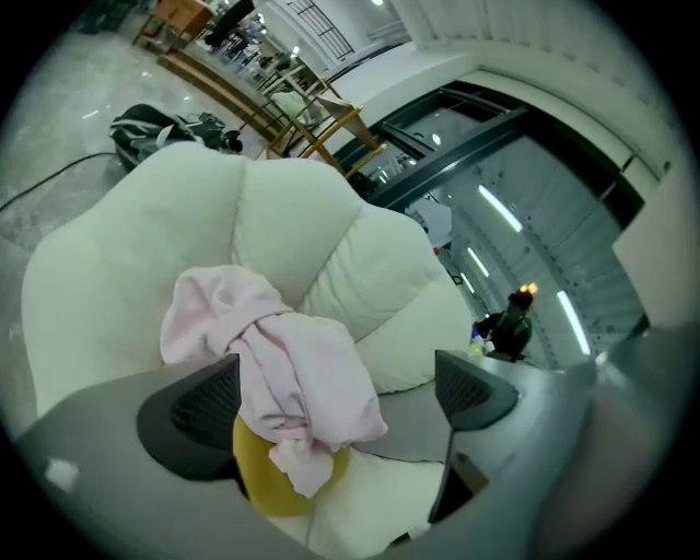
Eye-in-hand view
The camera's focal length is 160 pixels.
Prompt: What depth would a depth sensor at the camera report for pixel (238,174)? A rough figure will do.
Response: That's 21 centimetres.

Prompt: What depth would a depth sensor at the camera report for pixel (257,261)? A rough figure will do.
Response: That's 26 centimetres.

Prompt: What depth would a depth sensor at the camera report for pixel (387,252)? A rough figure will do.
Response: That's 33 centimetres.

Prompt: What depth would a depth sensor at the camera report for pixel (362,307)? A rough figure will do.
Response: That's 32 centimetres.

Prompt: What depth would a depth sensor at the camera report for pixel (401,142)? A rough figure will do.
Response: That's 113 centimetres.

Prompt: What depth would a depth sensor at the camera report for pixel (388,356)? A rough figure will do.
Response: That's 32 centimetres.

Prompt: Give me the range from the camera to pixel (293,182). A rough figure will do.
Response: About 25 centimetres from the camera.

